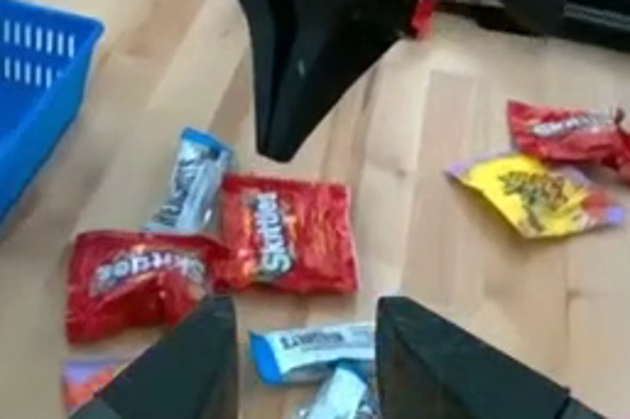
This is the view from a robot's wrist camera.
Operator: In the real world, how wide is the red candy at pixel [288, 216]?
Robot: 7 centimetres
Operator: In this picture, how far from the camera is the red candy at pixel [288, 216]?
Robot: 43 centimetres
